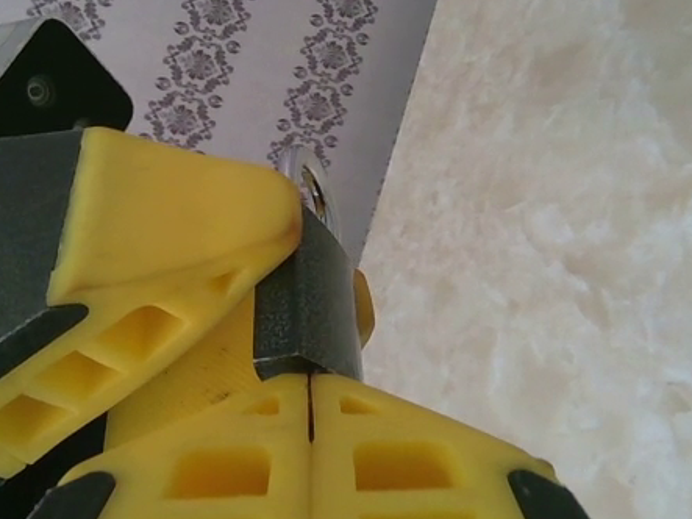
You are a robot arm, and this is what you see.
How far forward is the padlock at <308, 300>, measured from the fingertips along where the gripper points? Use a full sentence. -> The forward distance from the fingertips along the tool axis to the padlock at <308, 300> is 1cm.
